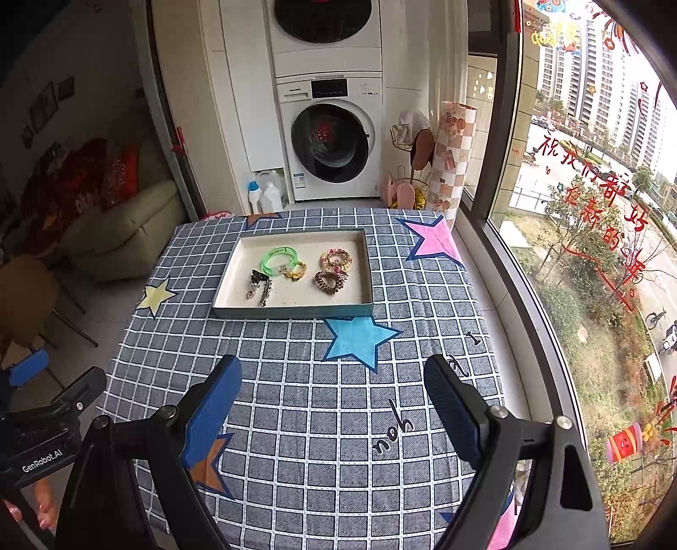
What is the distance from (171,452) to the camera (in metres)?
0.055

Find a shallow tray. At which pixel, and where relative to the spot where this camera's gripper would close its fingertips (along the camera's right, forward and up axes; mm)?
[296,312], offset (-60, 312, -4)

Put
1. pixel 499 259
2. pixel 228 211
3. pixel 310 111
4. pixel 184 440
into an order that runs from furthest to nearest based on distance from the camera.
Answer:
pixel 228 211 → pixel 310 111 → pixel 499 259 → pixel 184 440

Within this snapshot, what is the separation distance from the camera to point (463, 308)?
44.1cm

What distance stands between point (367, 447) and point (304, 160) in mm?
1520

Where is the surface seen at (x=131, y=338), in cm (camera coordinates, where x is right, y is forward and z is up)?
(-44.1, 44.2, -10.9)

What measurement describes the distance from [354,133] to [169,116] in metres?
0.992

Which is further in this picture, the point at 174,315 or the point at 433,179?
the point at 433,179

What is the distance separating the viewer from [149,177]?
1.252m

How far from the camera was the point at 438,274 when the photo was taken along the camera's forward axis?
501 millimetres

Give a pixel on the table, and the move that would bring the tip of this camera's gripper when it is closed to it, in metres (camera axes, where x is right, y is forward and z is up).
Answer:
(423,296), offset (0.171, 0.336, 0.022)

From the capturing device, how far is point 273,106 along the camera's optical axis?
3.937 ft

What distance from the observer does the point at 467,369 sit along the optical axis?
1.188 ft

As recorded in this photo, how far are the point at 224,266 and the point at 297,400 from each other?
0.355m

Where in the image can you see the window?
(593, 212)

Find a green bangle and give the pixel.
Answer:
[279, 258]

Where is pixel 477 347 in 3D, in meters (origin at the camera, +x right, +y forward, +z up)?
(0.249, 0.387, -0.100)

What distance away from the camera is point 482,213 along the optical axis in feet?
3.917

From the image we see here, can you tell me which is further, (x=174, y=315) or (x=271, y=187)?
(x=271, y=187)

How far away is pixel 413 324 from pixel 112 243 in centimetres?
146.7

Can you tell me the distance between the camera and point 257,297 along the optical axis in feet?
1.605
